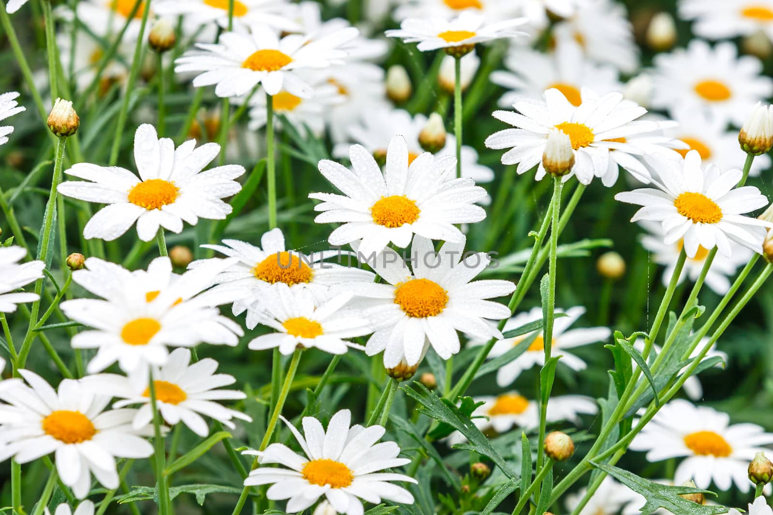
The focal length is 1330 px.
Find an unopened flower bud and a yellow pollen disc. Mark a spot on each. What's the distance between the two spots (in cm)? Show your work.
Unopened flower bud: pixel (558, 154), depth ≈ 33.4 cm
Yellow pollen disc: pixel (283, 270), depth ≈ 35.3 cm
Offset in the image plane ≈ 7.6 cm
Depth offset = 35.3 - 33.4 = 1.9 cm
Straight-line distance = sqrt(offset in the image plane^2 + depth offset^2) = sqrt(7.6^2 + 1.9^2) = 7.8 cm
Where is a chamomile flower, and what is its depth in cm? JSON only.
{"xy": [154, 188], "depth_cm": 34.2}
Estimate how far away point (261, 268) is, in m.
0.354
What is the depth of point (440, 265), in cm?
35.1
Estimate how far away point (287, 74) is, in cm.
40.7
